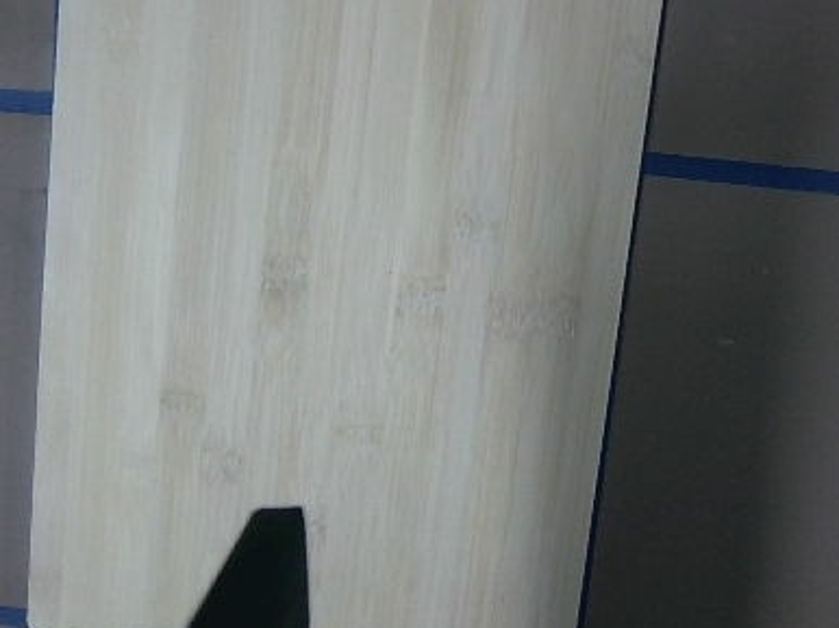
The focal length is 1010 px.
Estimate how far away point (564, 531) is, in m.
0.439
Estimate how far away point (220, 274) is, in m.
0.423
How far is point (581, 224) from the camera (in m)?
0.419
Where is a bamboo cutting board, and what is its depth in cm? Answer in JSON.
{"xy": [351, 127], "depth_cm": 41.3}
